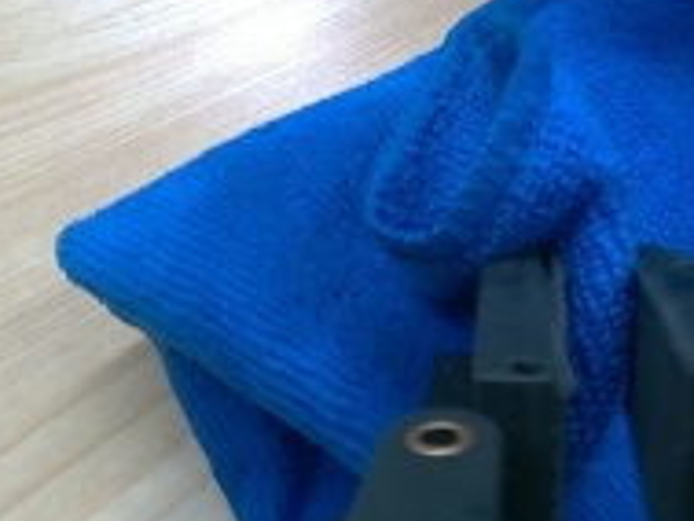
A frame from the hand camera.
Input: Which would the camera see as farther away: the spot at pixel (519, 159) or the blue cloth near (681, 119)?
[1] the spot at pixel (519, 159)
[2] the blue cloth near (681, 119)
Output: [2] the blue cloth near (681, 119)
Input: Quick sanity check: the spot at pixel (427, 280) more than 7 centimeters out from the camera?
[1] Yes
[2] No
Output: [1] Yes
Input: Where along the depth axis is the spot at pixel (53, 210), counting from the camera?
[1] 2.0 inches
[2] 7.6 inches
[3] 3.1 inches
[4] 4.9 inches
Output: [2] 7.6 inches
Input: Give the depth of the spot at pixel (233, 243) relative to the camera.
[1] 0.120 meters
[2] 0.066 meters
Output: [1] 0.120 meters
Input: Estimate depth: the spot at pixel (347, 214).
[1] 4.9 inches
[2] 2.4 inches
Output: [1] 4.9 inches
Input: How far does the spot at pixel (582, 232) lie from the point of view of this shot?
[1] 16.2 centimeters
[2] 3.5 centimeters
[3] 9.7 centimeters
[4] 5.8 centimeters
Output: [3] 9.7 centimeters
